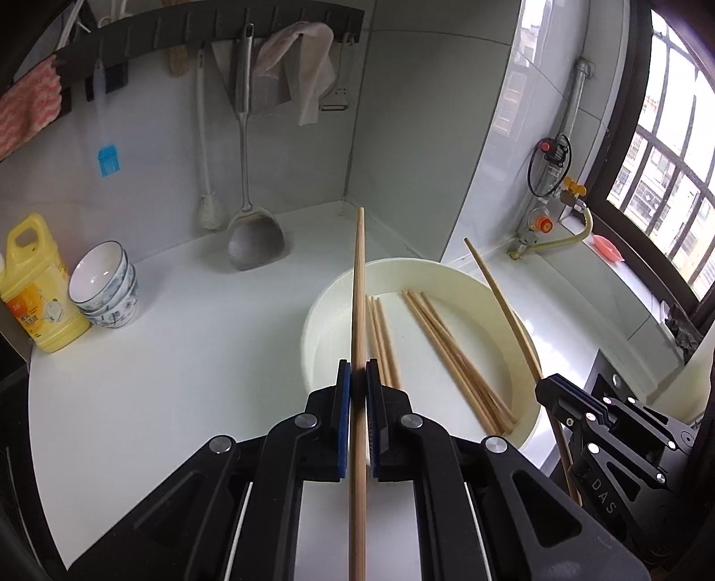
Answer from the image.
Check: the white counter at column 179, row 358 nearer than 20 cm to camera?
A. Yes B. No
B

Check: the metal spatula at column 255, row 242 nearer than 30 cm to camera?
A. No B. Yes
A

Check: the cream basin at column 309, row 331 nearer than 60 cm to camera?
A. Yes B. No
A

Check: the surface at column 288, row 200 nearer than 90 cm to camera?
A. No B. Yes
B

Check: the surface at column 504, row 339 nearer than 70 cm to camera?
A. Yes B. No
A

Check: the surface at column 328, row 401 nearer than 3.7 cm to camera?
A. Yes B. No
B

